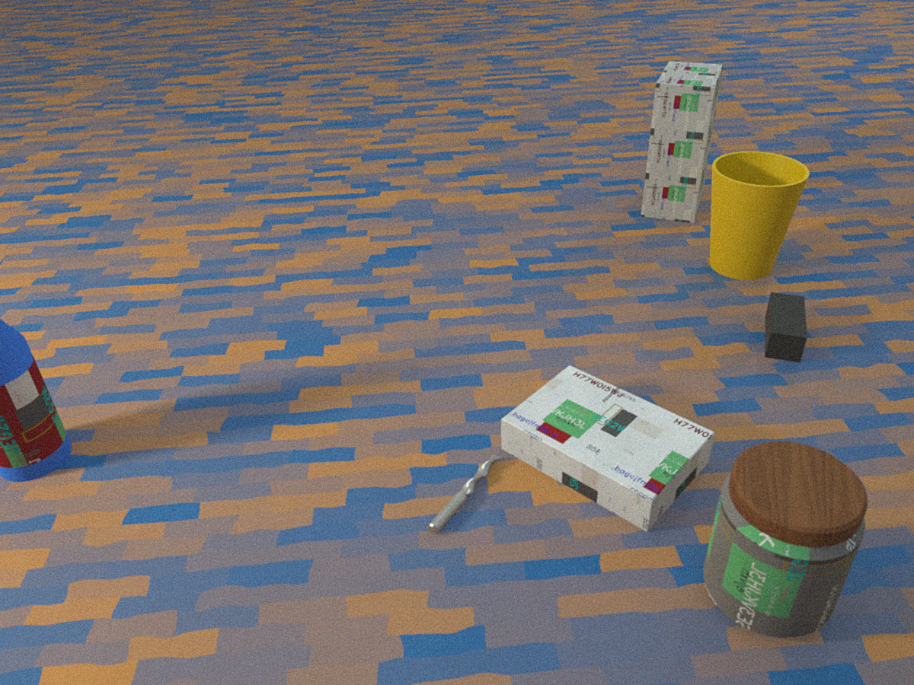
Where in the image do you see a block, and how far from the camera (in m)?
[785, 327], 0.682 m

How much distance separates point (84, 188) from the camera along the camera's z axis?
1065 millimetres

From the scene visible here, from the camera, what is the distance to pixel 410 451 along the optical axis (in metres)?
0.607

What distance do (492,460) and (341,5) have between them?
1754 millimetres

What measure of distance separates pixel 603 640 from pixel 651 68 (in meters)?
1.232

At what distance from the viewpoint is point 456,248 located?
2.896ft

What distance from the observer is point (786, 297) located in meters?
0.722

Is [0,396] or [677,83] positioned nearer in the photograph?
[0,396]

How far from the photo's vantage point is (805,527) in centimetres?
40.8

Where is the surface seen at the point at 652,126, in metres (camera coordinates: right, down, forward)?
(0.221, -0.245, 0.868)

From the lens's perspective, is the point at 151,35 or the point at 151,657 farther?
the point at 151,35

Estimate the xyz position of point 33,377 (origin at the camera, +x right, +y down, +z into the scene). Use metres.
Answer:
(-0.314, 0.026, 0.568)

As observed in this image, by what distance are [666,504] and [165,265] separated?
618 millimetres

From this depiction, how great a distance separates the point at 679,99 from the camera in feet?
2.759

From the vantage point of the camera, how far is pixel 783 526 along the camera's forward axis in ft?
1.350

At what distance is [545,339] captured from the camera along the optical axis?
727 mm

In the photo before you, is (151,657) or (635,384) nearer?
(151,657)

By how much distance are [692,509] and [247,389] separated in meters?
0.386
